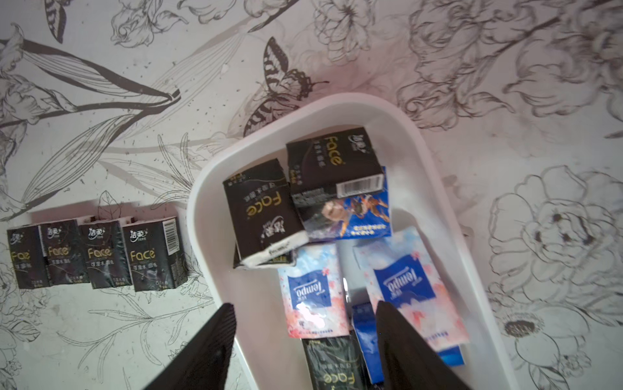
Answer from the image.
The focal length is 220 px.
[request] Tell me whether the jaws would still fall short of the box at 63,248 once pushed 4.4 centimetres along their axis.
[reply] Yes
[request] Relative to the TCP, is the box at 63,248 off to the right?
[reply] No
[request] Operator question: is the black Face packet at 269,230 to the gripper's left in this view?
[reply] Yes
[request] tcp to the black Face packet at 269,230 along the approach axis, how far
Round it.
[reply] About 6 centimetres
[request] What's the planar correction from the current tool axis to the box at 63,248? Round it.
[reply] 24 centimetres left / 6 centimetres down
